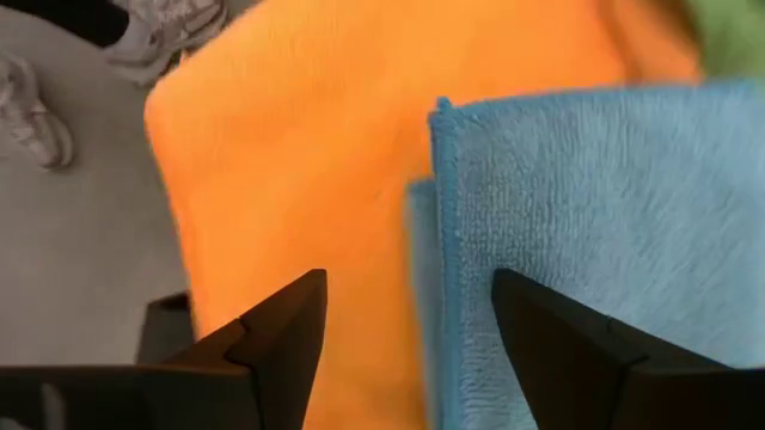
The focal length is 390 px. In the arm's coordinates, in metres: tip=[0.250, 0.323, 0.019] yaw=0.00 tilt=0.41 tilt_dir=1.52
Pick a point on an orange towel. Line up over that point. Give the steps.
Orange towel: at (324, 157)
Where the gripper would land: (407, 275)
Gap right in the picture ≈ -0.030 m
Gap up in the picture ≈ 0.041 m
Picture right, in the arm's axes = (cos(yaw), sin(yaw)) = (cos(0.00), sin(0.00)) = (1.000, 0.000)
Picture up, in the arm's axes = (-sin(yaw), cos(yaw)) = (0.000, 1.000)
Move = gap right × picture right + gap up × picture up = -0.030 × (1.000, 0.000) + 0.041 × (0.000, 1.000) = (-0.030, 0.041) m
New position = tip + move = (0.250, 0.323) + (-0.030, 0.041) = (0.220, 0.364) m
Length of the move = √((-0.030)² + 0.041²) = 0.051 m
Lined up to begin with (within 0.02 m)? 0.051 ≥ 0.02, so no
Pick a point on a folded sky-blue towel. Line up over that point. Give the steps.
Folded sky-blue towel: at (598, 227)
Where the gripper would land: (407, 275)
Gap right in the picture ≈ 0.050 m
Gap up in the picture ≈ 0.016 m
Picture right, in the arm's axes = (cos(yaw), sin(yaw)) = (cos(0.00), sin(0.00)) = (1.000, 0.000)
Picture up, in the arm's axes = (-sin(yaw), cos(yaw)) = (0.000, 1.000)
Move = gap right × picture right + gap up × picture up = 0.050 × (1.000, 0.000) + 0.016 × (0.000, 1.000) = (0.050, 0.016) m
New position = tip + move = (0.250, 0.323) + (0.050, 0.016) = (0.300, 0.339) m
Length of the move = √(0.050² + 0.016²) = 0.052 m
Lined up to begin with (within 0.02 m)? 0.052 ≥ 0.02, so no
